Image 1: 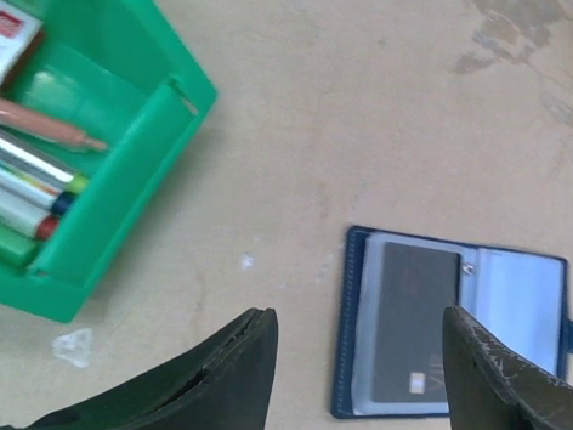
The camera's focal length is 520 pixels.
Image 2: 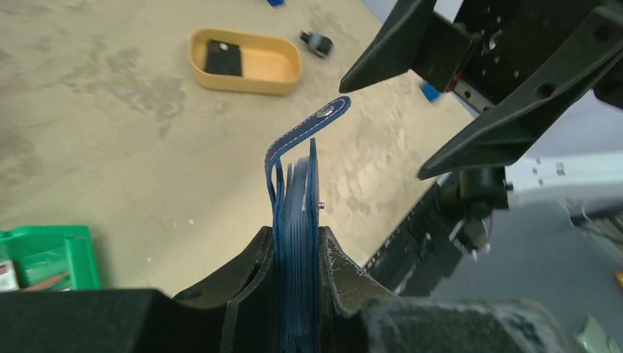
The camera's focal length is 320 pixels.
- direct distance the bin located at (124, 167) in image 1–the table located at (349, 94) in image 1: 0.14m
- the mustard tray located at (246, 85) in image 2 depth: 0.53m
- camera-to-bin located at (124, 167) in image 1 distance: 0.23m
